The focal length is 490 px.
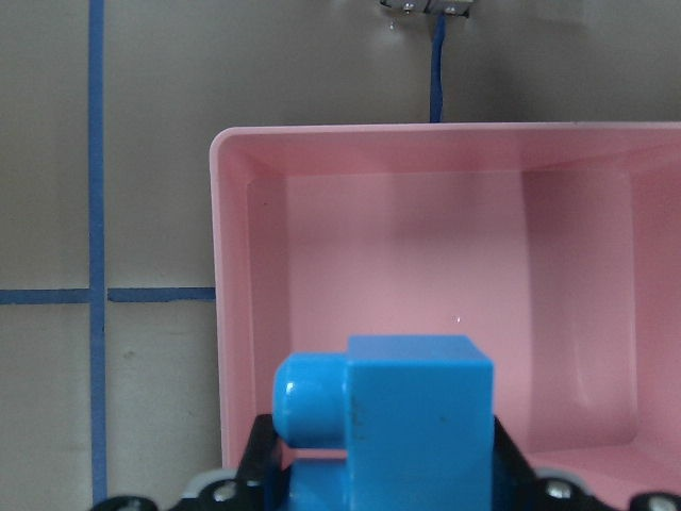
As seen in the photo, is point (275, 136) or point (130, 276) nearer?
point (275, 136)

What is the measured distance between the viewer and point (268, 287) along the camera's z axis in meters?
0.357

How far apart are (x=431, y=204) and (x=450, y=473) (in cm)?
26.7

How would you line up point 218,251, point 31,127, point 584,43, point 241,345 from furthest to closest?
point 584,43
point 31,127
point 241,345
point 218,251

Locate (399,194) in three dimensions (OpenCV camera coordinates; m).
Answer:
(0.042, -0.047, 0.368)

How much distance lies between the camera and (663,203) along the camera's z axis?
0.369 meters

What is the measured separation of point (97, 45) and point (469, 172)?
0.933 ft

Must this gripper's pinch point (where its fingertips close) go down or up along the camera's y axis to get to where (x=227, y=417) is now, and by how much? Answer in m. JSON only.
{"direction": "down", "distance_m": 0.026}

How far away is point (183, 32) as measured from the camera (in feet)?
1.162

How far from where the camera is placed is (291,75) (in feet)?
1.189

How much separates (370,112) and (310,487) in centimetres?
29.3

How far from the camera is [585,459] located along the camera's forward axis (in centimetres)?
37.2

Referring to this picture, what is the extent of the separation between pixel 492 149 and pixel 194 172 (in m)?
0.206

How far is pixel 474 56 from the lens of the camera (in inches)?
14.85

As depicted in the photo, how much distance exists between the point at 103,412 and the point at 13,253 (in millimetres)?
128

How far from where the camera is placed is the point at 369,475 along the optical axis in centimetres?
12.4

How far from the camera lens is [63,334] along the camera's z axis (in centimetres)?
34.7

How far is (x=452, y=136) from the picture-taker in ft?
0.921

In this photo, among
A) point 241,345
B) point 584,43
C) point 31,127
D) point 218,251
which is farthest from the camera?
point 584,43

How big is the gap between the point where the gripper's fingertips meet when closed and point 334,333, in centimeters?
20.1

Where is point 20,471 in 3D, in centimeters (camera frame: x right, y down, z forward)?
(-22.6, 15.0, 34.4)

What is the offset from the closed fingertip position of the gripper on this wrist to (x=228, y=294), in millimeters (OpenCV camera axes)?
(-76, -37, 111)

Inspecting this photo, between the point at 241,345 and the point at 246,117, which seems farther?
the point at 246,117

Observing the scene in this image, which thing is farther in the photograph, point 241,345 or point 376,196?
point 376,196

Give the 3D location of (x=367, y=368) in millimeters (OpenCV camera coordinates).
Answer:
(6, 28, 122)

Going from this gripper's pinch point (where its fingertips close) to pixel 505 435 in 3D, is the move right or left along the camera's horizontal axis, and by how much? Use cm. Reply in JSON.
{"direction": "right", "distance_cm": 3.3}

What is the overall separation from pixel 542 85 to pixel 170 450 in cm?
39.1
